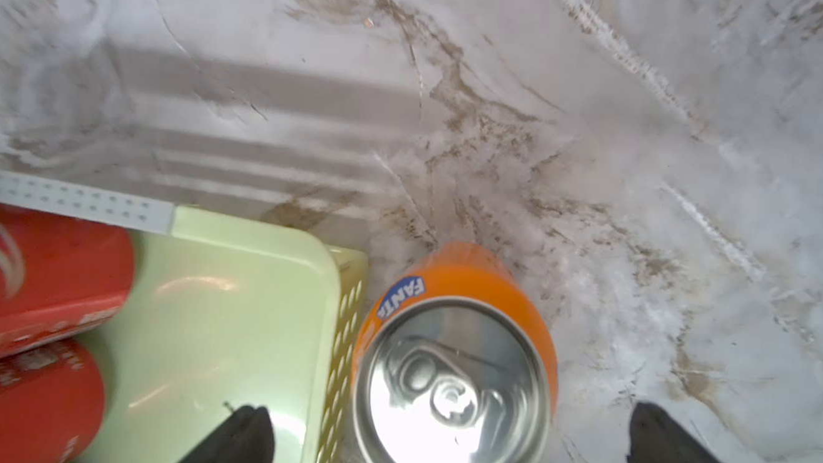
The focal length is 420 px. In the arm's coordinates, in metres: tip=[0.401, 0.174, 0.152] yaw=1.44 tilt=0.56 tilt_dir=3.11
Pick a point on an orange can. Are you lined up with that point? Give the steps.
Orange can: at (453, 362)
Spot straight below the gripper: (458, 388)
Gap right in the picture ~ -0.002 m
Gap up in the picture ~ 0.007 m
Picture right, in the arm's axes = (cos(yaw), sin(yaw)) = (cos(1.44), sin(1.44)) = (0.130, 0.991)
Picture up, in the arm's axes = (-sin(yaw), cos(yaw)) = (-0.991, 0.130)
Move = gap right * picture right + gap up * picture up = -0.002 * (0.130, 0.991) + 0.007 * (-0.991, 0.130) = (-0.007, -0.001) m
Target = tip + move = (0.401, 0.174) + (-0.007, -0.001) = (0.394, 0.173) m
Length of the move = sqrt((-0.007)**2 + (-0.001)**2) = 0.007 m
Lined up (within 0.02 m)? 0.007 < 0.02, so yes
